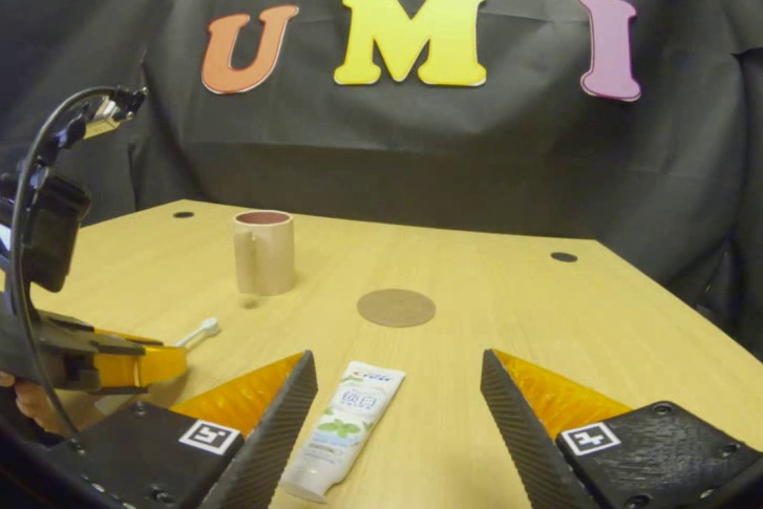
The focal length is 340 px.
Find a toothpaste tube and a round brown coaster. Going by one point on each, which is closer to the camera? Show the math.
Toothpaste tube: pixel (316, 453), depth ≈ 13.9 cm
Round brown coaster: pixel (390, 306), depth ≈ 38.8 cm
Depths: 13.9 < 38.8
Answer: toothpaste tube
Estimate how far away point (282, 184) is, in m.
0.786
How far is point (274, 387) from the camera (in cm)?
10.5
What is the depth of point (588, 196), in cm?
67.0
